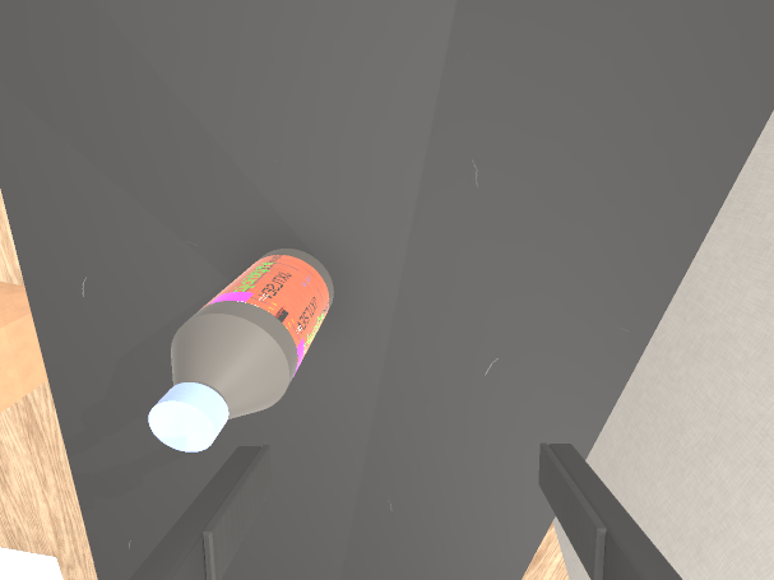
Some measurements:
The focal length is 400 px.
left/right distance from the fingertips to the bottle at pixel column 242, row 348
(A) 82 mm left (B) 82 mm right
(A) 82 mm left
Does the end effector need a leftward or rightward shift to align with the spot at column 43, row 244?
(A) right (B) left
(B) left
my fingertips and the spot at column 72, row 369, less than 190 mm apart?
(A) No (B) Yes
(A) No
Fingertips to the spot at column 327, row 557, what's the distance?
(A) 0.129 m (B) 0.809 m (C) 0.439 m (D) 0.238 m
(C) 0.439 m
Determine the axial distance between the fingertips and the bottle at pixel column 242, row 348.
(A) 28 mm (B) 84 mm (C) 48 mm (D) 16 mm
(B) 84 mm
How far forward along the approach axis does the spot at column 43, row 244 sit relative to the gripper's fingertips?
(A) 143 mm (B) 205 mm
(B) 205 mm
